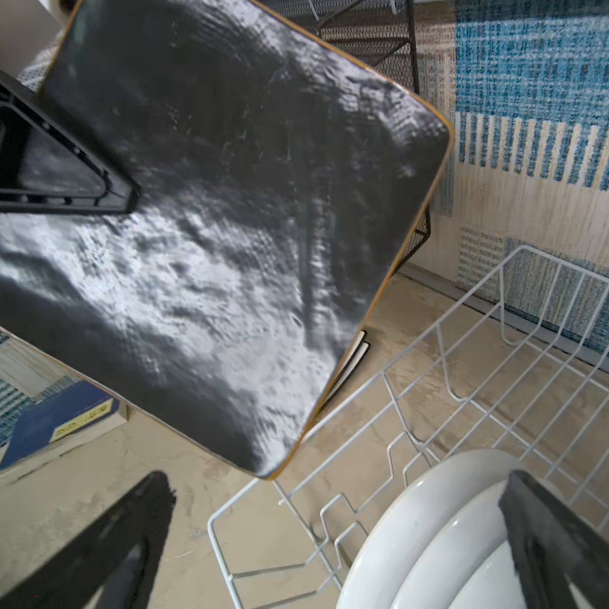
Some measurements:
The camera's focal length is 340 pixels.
How big is the sideways gap from the hand to the plate at (470, 538), and which way? Answer in a sentence.
Answer:
Centering the tool tip on the plate at (470, 538) calls for a sideways translation of 75 mm right.
From the fingertips, how far forward (along the gripper axis) is the plate at (470, 538)? Answer in a sentence.
Answer:
Moving straight along its axis, the tool tip reaches the level of the plate at (470, 538) after 52 mm.
How much up-down offset separates the plate at (470, 538) from the TCP's approach line in the tool frame? Answer in a sentence.
Answer:
The vertical component of the plate at (470, 538)'s offset from the gripper axis, in the wrist image, is 108 mm down.
